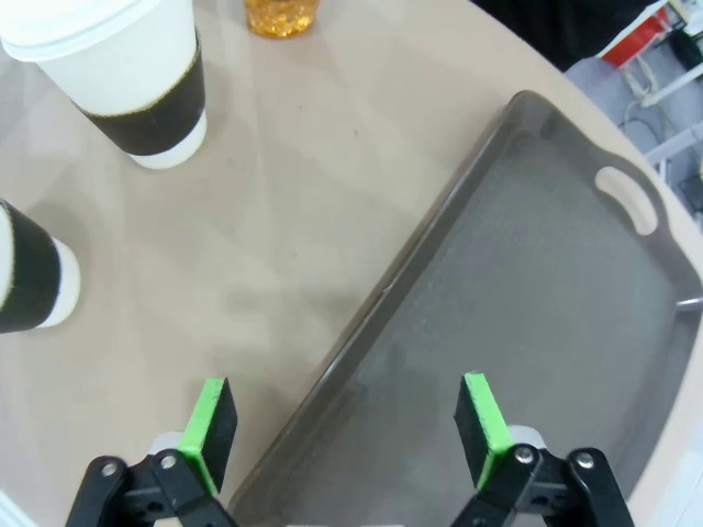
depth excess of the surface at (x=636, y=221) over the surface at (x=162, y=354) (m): 0.079
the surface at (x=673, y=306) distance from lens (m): 0.310
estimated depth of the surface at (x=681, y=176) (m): 1.607
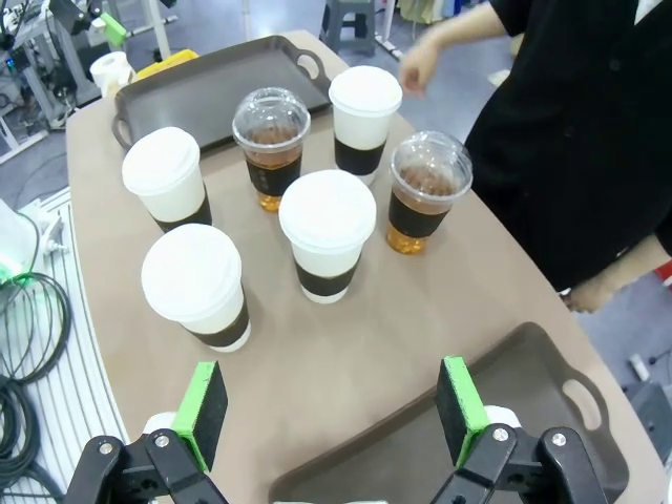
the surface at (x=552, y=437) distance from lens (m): 0.082
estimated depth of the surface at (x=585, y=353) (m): 0.453
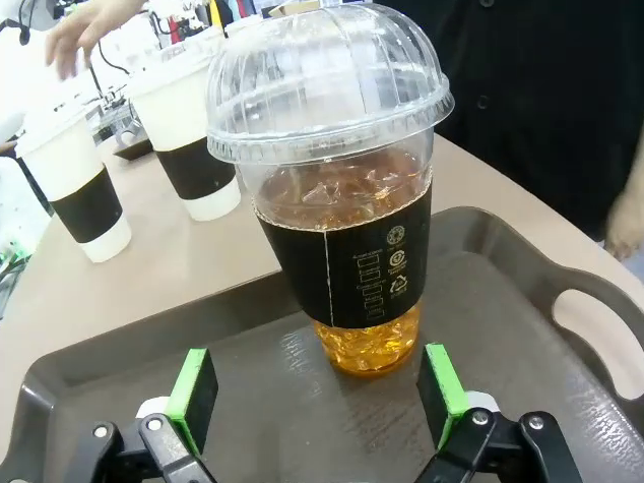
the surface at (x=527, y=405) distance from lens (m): 0.161
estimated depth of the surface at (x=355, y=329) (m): 0.164
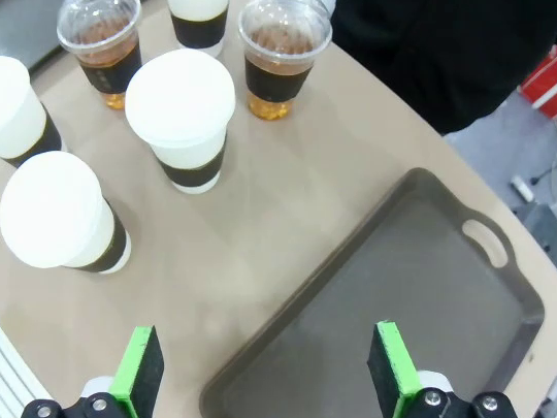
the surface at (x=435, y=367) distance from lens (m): 0.398
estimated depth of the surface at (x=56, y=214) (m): 0.238
